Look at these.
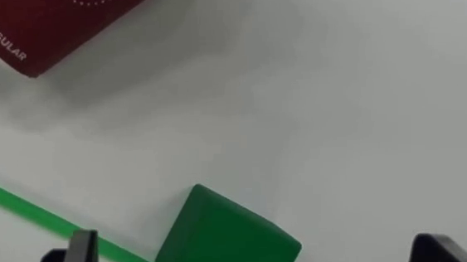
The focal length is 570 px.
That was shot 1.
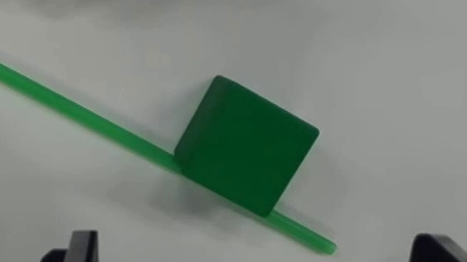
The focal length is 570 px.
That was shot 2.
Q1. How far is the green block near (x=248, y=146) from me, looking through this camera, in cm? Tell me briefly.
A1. Looks like 27 cm.

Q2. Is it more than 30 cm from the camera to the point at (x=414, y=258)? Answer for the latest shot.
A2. nope

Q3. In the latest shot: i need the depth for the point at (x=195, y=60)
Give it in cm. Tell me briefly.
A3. Close to 31 cm.

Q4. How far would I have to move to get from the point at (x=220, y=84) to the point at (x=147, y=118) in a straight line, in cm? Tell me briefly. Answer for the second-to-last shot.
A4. Estimated: 4 cm.

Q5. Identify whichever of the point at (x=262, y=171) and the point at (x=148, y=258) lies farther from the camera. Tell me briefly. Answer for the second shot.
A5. I'd go with the point at (x=148, y=258).

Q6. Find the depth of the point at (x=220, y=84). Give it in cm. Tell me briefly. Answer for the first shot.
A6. Its depth is about 31 cm.

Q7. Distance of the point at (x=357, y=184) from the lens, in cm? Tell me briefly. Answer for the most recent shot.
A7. 34 cm, roughly.

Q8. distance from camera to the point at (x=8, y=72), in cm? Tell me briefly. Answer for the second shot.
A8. Looks like 29 cm.

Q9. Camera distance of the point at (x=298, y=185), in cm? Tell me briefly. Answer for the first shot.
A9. 32 cm, roughly.

